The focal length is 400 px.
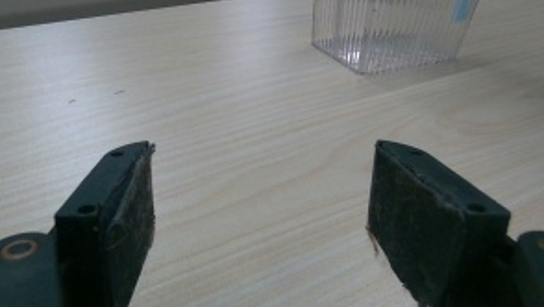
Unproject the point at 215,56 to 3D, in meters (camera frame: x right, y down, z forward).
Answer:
(-0.049, -0.084, 0.341)

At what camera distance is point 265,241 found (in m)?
0.17

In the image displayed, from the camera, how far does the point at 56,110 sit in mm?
252

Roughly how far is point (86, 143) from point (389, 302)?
0.18 m

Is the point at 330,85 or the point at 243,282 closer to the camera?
the point at 243,282

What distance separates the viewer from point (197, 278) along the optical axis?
0.15m

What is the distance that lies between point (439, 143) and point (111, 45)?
0.932 feet

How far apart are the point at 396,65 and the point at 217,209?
0.21m

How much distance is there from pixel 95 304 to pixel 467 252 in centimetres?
6.5

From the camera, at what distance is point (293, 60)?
1.123 feet

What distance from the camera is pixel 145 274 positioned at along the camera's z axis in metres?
0.15

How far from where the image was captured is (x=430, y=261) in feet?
0.26

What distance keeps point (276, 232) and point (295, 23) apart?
1.008 ft

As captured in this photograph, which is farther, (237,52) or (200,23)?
(200,23)

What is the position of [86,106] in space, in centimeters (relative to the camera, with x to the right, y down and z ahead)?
(-12.6, -3.2, 25.9)

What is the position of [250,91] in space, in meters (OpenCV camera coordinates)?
(-0.016, -0.045, 0.288)

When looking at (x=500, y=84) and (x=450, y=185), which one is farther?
(x=500, y=84)

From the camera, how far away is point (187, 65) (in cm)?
32.3

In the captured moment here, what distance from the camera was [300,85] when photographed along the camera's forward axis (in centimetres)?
30.0

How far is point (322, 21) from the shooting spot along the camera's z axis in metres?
0.34

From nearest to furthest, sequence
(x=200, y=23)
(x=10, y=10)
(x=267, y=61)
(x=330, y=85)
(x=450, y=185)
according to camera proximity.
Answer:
(x=450, y=185) < (x=330, y=85) < (x=267, y=61) < (x=200, y=23) < (x=10, y=10)

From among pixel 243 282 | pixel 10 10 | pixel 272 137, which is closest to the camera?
pixel 243 282
